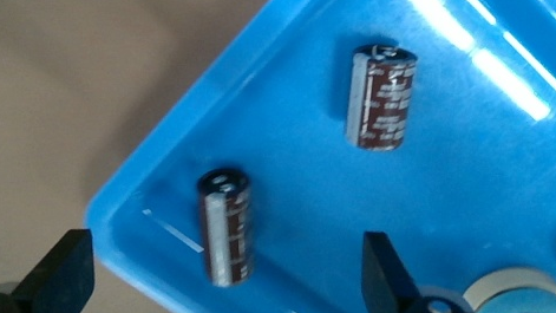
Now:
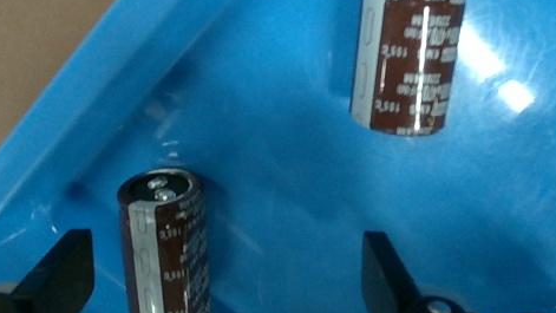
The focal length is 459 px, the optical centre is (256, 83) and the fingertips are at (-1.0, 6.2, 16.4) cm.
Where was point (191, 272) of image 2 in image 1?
[244, 235]
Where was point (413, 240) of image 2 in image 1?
[384, 210]
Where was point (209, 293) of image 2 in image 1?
[252, 247]
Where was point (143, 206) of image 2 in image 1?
[216, 196]
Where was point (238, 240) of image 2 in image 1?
[270, 213]
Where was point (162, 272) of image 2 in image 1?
[227, 236]
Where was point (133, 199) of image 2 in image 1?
[209, 191]
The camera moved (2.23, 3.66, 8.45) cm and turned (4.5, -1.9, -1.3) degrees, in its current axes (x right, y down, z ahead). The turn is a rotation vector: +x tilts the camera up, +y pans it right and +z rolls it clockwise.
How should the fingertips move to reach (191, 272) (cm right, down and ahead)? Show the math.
In image 1: (244, 235)
Lens distortion: small
Corrected for the turn = (244, 235) rotated by (-4.5, 1.9, 1.3) degrees = (255, 276)
Parallax in x = 255 - 191 = 64 px
Pixels from centre = 255 - 256 = -1 px
Depth = (focal length * move right - pixels from centre * move ahead) / parallax = (459 * 2.23 - (-1) * 8.45) / 64 = (1023.57 - (-8.45)) / 64 = 1032.02 / 64 = 16.1 cm
Right of the camera = (x - centre x) * depth / focal length = (191 - 256) * 16.1 / 459 = -2.3 cm
Down from the camera = (y - centre y) * depth / focal length = (272 - 83) * 16.1 / 459 = 6.6 cm
From the fingertips = (right, down, depth) - fingertips = (-2.3, 6.6, 16.1) - (-1.0, 6.2, 16.4) = (-1.3, 0.4, -0.3) cm
Would closing now pinch that exact spot? yes
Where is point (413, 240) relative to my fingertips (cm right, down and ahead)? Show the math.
In image 1: (384, 210)
Lens distortion: small
Corrected for the turn = (384, 210) rotated by (-4.5, 1.9, 1.3) degrees = (401, 254)
Parallax in y = 254 - 240 = 14 px
Pixels from centre = 254 - 83 = 171 px
Depth = (focal length * move down - pixels from centre * move ahead) / parallax = (459 * 3.66 - 171 * 8.45) / 14 = (1679.94 - 1444.95) / 14 = 234.99 / 14 = 16.8 cm
Right of the camera = (x - centre x) * depth / focal length = (413 - 256) * 16.8 / 459 = 5.7 cm
Down from the camera = (y - centre y) * depth / focal length = (240 - 83) * 16.8 / 459 = 5.7 cm
From the fingertips = (right, down, depth) - fingertips = (5.7, 5.7, 16.8) - (-1.0, 6.2, 16.4) = (6.7, -0.5, 0.4) cm
Would closing now pinch that exact spot? no
